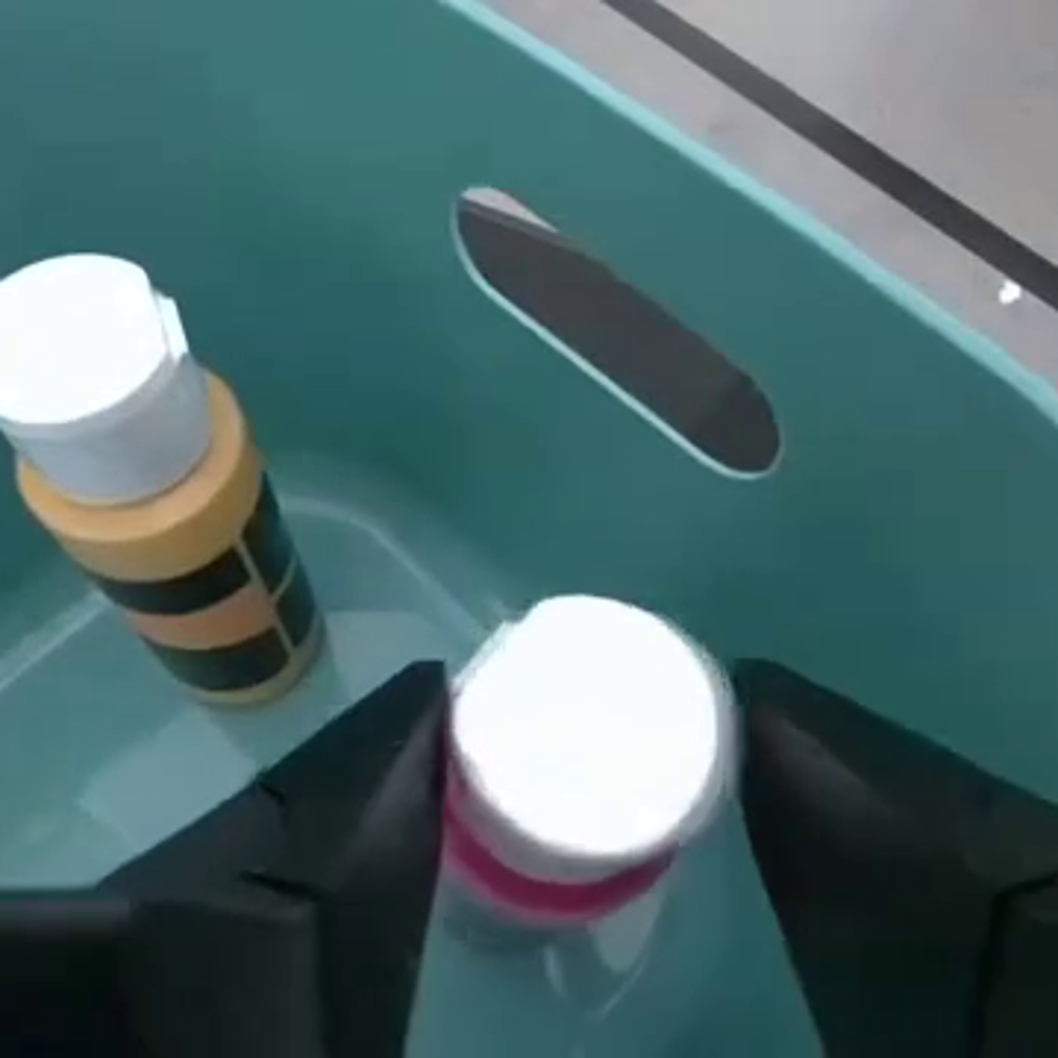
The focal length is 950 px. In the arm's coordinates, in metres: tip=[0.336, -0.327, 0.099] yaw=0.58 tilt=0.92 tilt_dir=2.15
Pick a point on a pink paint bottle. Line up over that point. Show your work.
Pink paint bottle: pixel (562, 780)
Where the gripper would land: (589, 696)
Error right in the picture ≈ -0.004 m
Error up in the picture ≈ -0.013 m
Picture right, in the arm's axes = (cos(yaw), sin(yaw)) = (cos(0.58), sin(0.58)) = (0.836, 0.548)
Picture up, in the arm's axes = (-sin(yaw), cos(yaw)) = (-0.548, 0.836)
Move = error right × picture right + error up × picture up = -0.004 × (0.836, 0.548) + (-0.013) × (-0.548, 0.836) = (0.004, -0.013) m
Goal = tip + move = (0.336, -0.327) + (0.004, -0.013) = (0.340, -0.340) m
Distance to move = √(0.004² + (-0.013)²) = 0.014 m
Lined up before moving (within 0.02 m)? 0.014 < 0.02, so yes
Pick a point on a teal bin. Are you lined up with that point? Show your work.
Teal bin: pixel (962, 559)
Where the gripper would land: (589, 696)
Error right in the picture ≈ 0.039 m
Error up in the picture ≈ 0.009 m
Picture right, in the arm's axes = (cos(yaw), sin(yaw)) = (cos(0.58), sin(0.58)) = (0.836, 0.548)
Picture up, in the arm's axes = (-sin(yaw), cos(yaw)) = (-0.548, 0.836)
Move = error right × picture right + error up × picture up = 0.039 × (0.836, 0.548) + 0.009 × (-0.548, 0.836) = (0.028, 0.029) m
Goal = tip + move = (0.336, -0.327) + (0.028, 0.029) = (0.364, -0.298) m
Distance to move = √(0.028² + 0.029²) = 0.040 m
Lined up (within 0.02 m)? 0.040 ≥ 0.02, so no
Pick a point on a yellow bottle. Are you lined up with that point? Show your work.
Yellow bottle: pixel (139, 504)
Where the gripper would land: (589, 696)
Error right in the picture ≈ -0.060 m
Error up in the picture ≈ 0.031 m
Picture right, in the arm's axes = (cos(yaw), sin(yaw)) = (cos(0.58), sin(0.58)) = (0.836, 0.548)
Picture up, in the arm's axes = (-sin(yaw), cos(yaw)) = (-0.548, 0.836)
Move = error right × picture right + error up × picture up = -0.060 × (0.836, 0.548) + 0.031 × (-0.548, 0.836) = (-0.067, -0.007) m
Goal = tip + move = (0.336, -0.327) + (-0.067, -0.007) = (0.269, -0.334) m
Distance to move = √((-0.067)² + (-0.007)²) = 0.067 m
Lined up (within 0.02 m)? 0.067 ≥ 0.02, so no
